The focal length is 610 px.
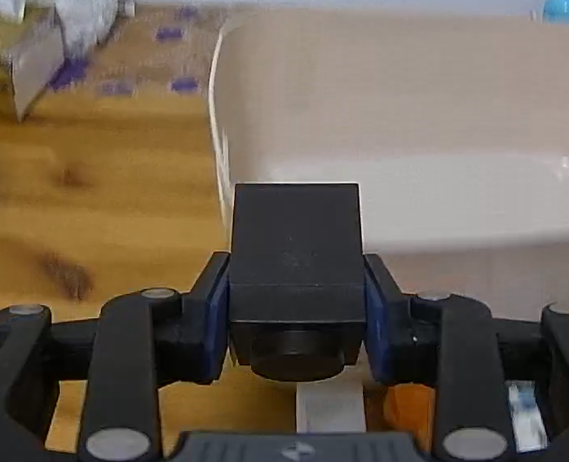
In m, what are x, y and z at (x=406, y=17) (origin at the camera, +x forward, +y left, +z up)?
(0.371, -0.079, 0.136)

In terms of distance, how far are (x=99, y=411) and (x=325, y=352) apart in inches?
2.93

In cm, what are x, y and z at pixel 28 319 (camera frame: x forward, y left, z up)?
(9.6, 4.3, -1.6)

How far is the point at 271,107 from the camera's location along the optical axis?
399 mm

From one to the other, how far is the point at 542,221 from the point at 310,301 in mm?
319

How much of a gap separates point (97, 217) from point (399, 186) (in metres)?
0.21

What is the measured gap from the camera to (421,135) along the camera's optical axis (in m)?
0.43

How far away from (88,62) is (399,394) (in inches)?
16.68

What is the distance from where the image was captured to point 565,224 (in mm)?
402

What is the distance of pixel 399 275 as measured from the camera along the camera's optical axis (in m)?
0.23

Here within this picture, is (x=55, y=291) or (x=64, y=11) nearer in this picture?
(x=55, y=291)

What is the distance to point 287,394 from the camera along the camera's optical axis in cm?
30.3

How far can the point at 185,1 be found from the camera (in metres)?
0.65

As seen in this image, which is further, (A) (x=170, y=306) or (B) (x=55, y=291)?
(B) (x=55, y=291)

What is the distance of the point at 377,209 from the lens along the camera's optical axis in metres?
0.40

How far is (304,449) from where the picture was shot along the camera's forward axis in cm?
6.6

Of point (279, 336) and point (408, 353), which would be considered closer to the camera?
point (408, 353)

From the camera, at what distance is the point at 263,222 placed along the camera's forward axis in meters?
0.15

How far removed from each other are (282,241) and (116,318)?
0.06m

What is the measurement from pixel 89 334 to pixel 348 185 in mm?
78

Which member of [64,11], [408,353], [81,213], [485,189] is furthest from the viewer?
[64,11]

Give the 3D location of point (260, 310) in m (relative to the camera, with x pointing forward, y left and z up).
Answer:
(0.136, 0.005, -0.018)

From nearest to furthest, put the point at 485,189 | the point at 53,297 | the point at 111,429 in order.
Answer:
the point at 111,429
the point at 53,297
the point at 485,189
